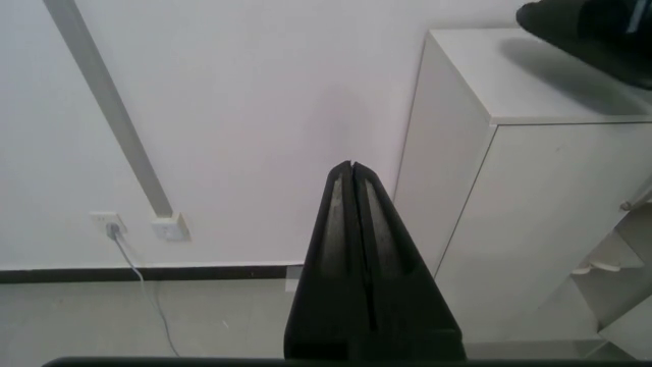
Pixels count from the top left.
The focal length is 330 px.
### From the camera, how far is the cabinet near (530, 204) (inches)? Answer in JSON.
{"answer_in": 18.3}

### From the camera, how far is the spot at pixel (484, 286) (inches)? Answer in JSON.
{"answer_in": 25.0}

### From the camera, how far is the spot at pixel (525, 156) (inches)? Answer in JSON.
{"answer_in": 15.8}

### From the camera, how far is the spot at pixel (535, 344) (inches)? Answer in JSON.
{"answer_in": 37.3}

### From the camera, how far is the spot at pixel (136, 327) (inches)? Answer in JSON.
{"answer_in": 40.3}

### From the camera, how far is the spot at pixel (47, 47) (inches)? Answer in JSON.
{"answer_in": 23.3}

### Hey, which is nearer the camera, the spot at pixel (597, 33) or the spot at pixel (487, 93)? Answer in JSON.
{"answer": "spot at pixel (597, 33)"}

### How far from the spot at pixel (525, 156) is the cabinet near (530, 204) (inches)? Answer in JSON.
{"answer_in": 3.9}

